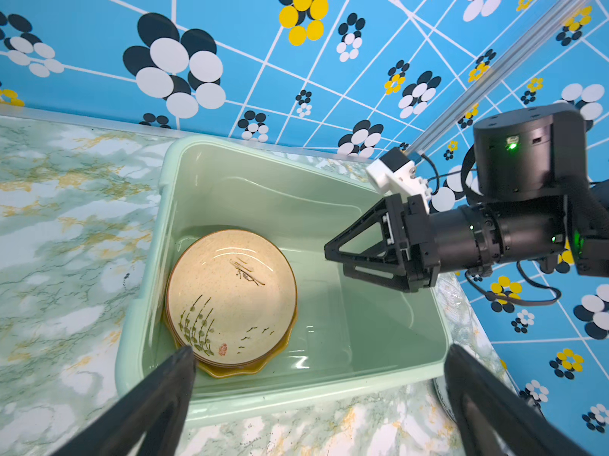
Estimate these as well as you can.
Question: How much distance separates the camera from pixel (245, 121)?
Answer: 23.1 in

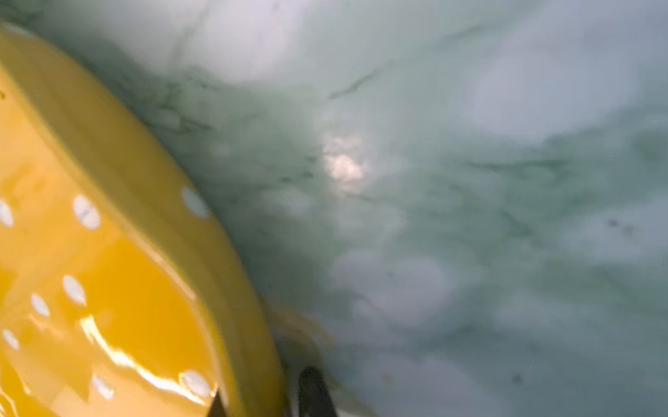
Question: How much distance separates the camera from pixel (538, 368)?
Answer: 3.2 in

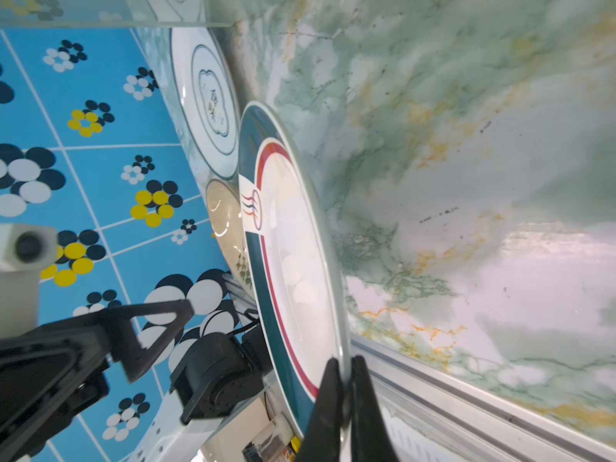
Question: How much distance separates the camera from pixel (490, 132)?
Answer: 4.4 in

